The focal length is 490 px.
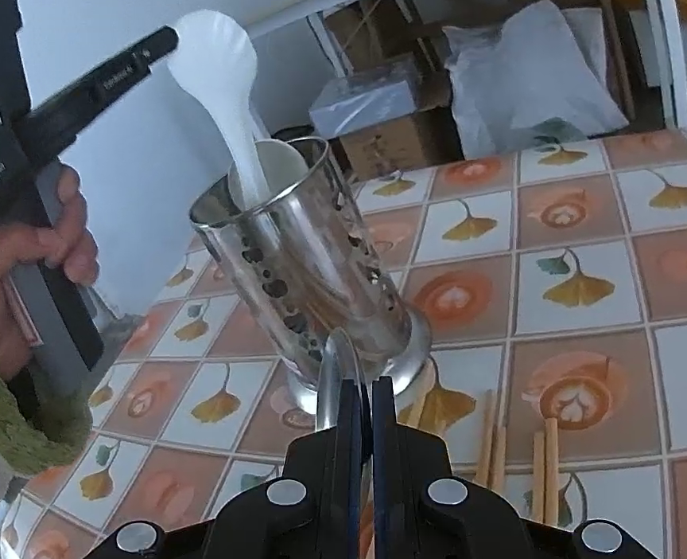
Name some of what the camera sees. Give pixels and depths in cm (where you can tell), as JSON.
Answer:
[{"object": "white plastic spoon", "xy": [222, 70], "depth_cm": 29.0}, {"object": "metal spoon", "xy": [336, 369]}, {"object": "utensil holder", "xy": [312, 262], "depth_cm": 27.6}]

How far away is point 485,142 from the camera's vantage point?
1.352 m

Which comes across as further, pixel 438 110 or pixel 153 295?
pixel 153 295

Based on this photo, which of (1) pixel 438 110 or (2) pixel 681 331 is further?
(1) pixel 438 110

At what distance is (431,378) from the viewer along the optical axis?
326 millimetres

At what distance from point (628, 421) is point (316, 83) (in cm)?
241.2

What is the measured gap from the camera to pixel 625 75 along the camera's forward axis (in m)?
1.277

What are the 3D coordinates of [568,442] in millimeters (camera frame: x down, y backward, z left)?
(92, -243, -125)

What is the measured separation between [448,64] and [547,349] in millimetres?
1142

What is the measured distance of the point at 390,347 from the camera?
327mm

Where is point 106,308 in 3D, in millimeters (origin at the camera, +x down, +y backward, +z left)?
(112, -1731, 914)

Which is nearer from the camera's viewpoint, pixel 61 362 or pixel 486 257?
pixel 61 362

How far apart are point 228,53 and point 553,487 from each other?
32.4 cm

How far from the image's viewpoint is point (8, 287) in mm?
201

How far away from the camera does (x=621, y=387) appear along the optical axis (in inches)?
9.92

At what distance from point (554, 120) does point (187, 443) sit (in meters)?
1.064

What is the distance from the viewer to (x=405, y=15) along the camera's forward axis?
1.922 m

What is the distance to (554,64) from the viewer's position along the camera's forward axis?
125.2 cm
